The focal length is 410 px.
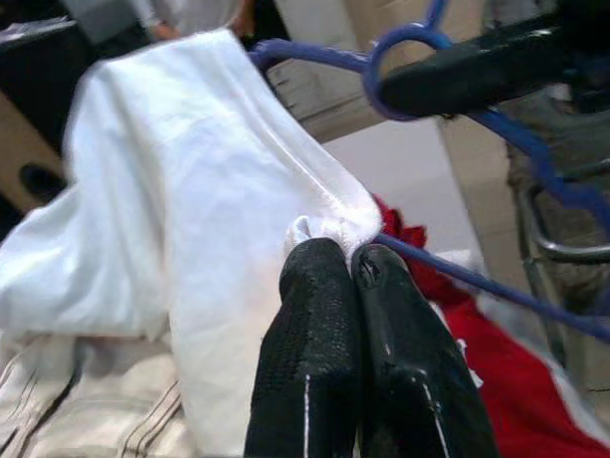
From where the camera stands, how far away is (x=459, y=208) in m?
0.382

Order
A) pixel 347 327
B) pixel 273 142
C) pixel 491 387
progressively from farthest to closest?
pixel 491 387 > pixel 273 142 > pixel 347 327

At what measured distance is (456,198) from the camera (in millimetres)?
395

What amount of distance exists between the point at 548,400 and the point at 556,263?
0.529 m

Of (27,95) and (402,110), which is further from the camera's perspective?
(27,95)

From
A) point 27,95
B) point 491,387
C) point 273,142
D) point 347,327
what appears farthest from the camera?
point 27,95

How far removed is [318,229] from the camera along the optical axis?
0.105 metres

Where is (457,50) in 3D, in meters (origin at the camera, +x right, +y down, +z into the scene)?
(0.061, -0.072, 0.161)

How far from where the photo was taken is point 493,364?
0.213m

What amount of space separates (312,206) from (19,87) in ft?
3.269

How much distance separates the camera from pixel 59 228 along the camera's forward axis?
9.49 inches

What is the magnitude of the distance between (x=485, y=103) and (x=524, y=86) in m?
0.015

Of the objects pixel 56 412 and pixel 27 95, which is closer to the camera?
pixel 56 412

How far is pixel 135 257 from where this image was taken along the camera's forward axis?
0.747 ft

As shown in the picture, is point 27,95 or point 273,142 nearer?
point 273,142

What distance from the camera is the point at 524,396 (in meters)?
0.201

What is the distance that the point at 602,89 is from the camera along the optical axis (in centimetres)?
15.2

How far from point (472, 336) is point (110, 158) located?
21.9 cm

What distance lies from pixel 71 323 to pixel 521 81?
10.24 inches

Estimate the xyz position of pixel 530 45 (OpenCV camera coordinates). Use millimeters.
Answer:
(85, -69, 150)

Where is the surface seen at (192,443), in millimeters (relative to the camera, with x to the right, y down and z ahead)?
(-55, 104, 199)

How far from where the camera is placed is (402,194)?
1.438ft

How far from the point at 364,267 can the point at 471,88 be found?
0.386ft
